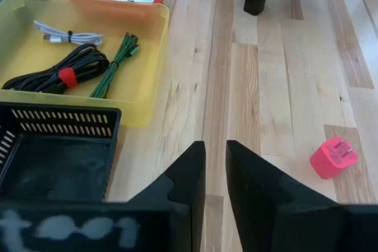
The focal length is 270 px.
from the fingertips, is the translucent yellow plastic bin at (52, 63) under 9 inches away
Write 1 for yes and 0 for no.
0

